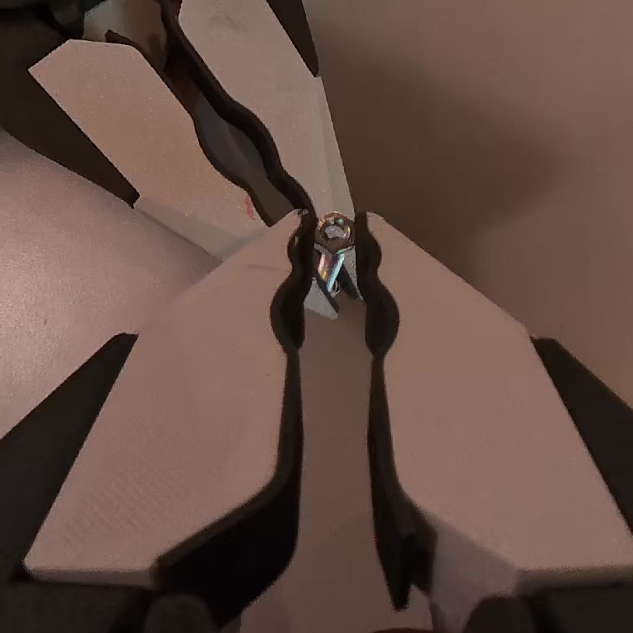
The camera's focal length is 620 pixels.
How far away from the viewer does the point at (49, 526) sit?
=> It's 0.070 meters away.
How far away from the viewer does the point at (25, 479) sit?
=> It's 0.075 meters away.
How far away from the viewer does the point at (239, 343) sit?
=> It's 0.095 meters away.
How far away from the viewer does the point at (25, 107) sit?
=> It's 0.152 meters away.
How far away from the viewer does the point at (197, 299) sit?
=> It's 0.104 meters away.
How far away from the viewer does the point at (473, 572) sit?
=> It's 0.067 meters away.
